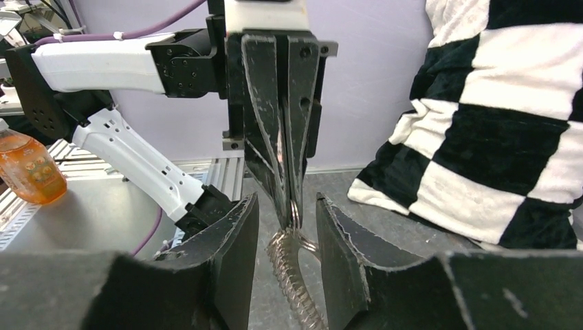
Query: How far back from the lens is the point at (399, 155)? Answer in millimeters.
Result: It's roughly 649 millimeters from the lens.
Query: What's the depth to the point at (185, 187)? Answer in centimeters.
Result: 47.1 centimeters.
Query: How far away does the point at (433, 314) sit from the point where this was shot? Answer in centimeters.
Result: It's about 3.6 centimeters away.
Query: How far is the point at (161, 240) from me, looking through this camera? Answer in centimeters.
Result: Approximately 60.1 centimeters.
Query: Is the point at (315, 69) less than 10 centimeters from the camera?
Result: No.
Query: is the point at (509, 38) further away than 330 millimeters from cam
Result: Yes.
